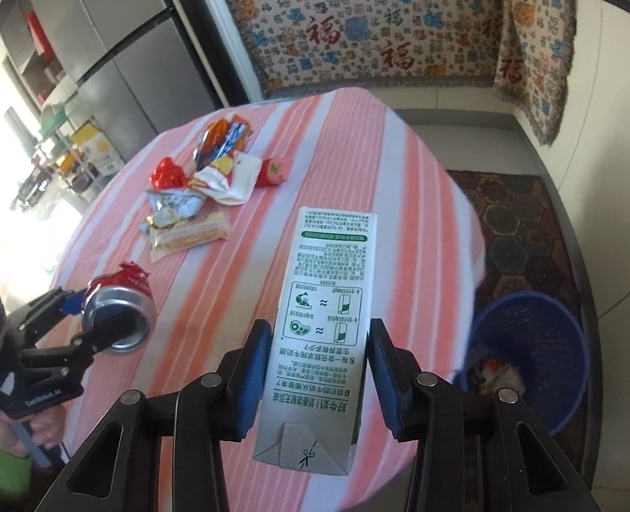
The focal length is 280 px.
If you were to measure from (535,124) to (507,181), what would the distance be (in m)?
0.24

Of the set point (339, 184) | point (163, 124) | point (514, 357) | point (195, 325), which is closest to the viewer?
point (195, 325)

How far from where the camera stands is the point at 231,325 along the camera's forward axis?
22.6cm

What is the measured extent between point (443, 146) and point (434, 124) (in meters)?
0.15

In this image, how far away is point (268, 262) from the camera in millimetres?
252

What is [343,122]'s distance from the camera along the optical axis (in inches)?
13.40

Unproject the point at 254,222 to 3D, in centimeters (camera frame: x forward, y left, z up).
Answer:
(28.5, 6.3, 3.5)

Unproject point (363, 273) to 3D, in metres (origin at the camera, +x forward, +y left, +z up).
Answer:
(0.120, -0.021, -0.007)

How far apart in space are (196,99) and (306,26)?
562 millimetres

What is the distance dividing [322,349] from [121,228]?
1.324 ft

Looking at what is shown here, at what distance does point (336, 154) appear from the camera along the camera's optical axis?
30.8cm

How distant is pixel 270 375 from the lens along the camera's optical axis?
0.336 ft

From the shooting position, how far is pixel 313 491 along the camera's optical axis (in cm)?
14.4

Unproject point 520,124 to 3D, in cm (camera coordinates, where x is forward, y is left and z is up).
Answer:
(77.7, -80.6, 51.6)

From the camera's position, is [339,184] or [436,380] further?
[339,184]

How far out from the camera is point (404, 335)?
0.19 metres

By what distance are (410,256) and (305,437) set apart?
0.547ft

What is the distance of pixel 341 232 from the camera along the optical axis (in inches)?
5.14

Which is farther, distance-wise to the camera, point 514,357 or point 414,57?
point 414,57

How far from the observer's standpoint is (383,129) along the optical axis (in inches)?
12.44

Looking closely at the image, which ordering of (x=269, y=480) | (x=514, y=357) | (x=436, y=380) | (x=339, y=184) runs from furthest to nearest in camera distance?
(x=514, y=357), (x=339, y=184), (x=269, y=480), (x=436, y=380)

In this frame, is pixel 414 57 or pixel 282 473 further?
pixel 414 57

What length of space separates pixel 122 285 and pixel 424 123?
3.873 feet
